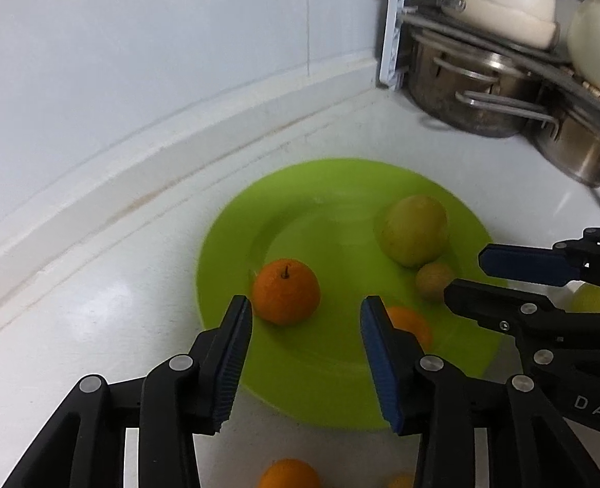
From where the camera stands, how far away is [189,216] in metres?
0.27

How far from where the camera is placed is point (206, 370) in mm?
80

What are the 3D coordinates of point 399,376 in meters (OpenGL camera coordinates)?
(0.025, -0.035, -0.074)

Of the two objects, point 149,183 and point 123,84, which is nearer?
point 123,84

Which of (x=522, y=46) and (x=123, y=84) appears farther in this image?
(x=522, y=46)

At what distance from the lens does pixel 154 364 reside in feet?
0.60

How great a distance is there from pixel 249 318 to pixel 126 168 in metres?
0.21

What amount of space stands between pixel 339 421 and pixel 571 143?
408mm

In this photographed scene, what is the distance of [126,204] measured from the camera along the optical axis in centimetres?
26.2

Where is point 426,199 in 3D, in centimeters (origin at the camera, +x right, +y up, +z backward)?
(8.6, 2.9, -20.0)

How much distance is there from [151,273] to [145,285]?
0.038ft

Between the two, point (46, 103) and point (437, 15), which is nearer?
point (46, 103)

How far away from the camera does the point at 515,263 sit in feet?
0.45

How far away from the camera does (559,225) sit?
9.83 inches

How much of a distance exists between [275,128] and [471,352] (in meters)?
0.30

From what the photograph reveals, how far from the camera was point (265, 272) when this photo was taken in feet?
0.61

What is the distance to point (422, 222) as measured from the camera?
19.5cm

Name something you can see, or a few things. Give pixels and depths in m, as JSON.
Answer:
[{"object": "bench", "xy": [78, 327], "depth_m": 0.195}]
